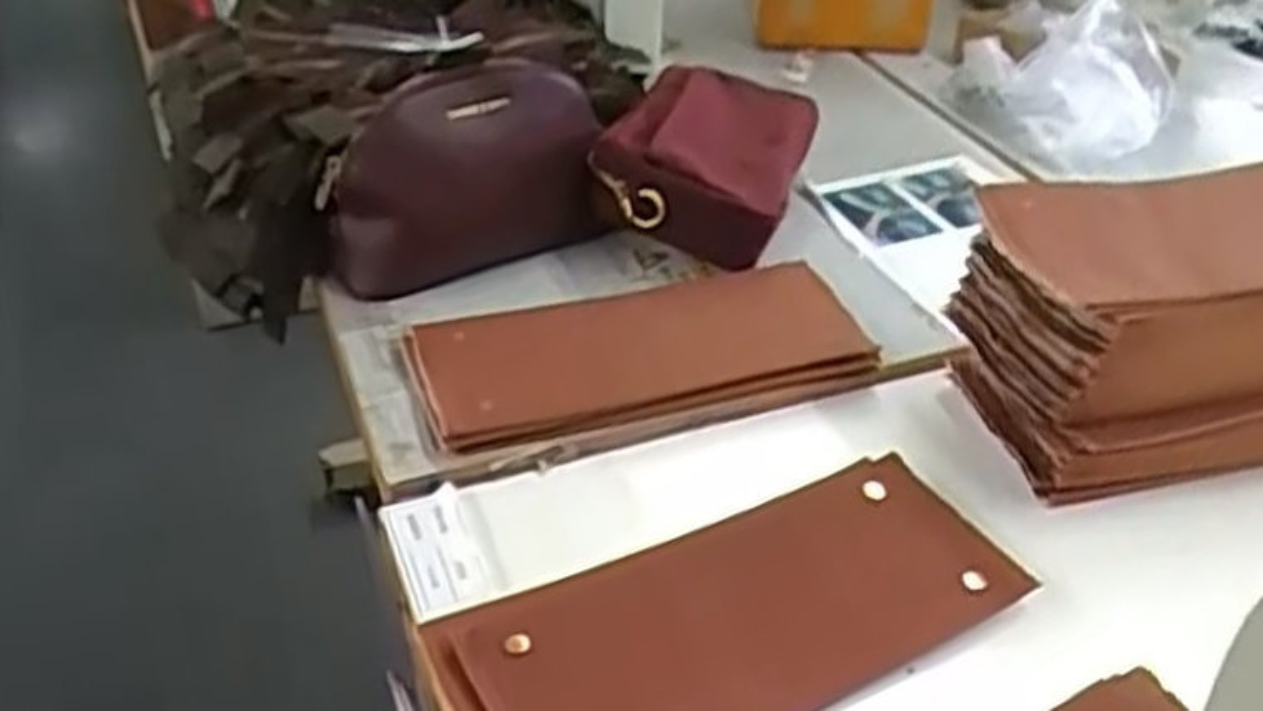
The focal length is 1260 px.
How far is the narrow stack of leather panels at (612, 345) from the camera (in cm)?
74.4
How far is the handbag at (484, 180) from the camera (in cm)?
80.8
